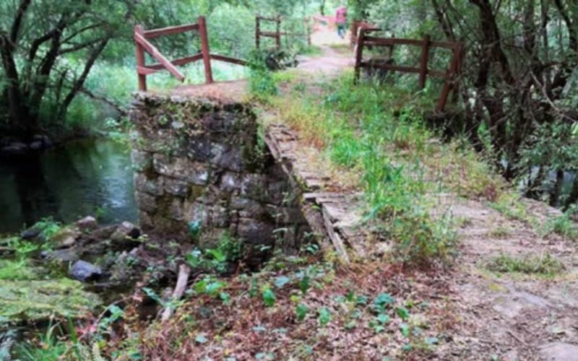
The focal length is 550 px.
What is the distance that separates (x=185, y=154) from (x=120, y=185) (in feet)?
19.1

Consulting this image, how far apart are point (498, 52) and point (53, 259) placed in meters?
7.01

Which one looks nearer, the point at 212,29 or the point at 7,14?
the point at 7,14

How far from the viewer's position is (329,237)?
401cm

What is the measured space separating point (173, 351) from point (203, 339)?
0.50ft

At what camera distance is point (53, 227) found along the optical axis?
942cm

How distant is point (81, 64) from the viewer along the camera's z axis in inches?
666

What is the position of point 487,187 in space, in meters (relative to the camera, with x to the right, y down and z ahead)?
(1.73, 0.06, 4.80)

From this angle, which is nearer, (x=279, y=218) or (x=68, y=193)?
(x=279, y=218)

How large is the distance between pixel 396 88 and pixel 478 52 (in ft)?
5.13

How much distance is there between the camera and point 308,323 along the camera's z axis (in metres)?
2.79

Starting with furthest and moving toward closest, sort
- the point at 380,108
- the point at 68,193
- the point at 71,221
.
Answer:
the point at 68,193
the point at 71,221
the point at 380,108

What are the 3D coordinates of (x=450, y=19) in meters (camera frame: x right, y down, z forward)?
(2.56, -2.56, 8.76)

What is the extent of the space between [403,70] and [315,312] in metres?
6.21

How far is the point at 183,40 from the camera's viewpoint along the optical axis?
14.4 meters

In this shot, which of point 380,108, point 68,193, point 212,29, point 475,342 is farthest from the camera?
point 212,29

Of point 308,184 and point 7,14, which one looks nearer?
point 308,184

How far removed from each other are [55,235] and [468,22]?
7.23m

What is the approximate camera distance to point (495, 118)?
7.84 meters

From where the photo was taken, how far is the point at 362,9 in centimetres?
1462

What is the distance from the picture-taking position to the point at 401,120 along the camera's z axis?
6.31m

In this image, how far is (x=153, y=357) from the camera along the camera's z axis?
104 inches

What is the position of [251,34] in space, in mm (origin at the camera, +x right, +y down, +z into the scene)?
(-1239, -4780, 18016)
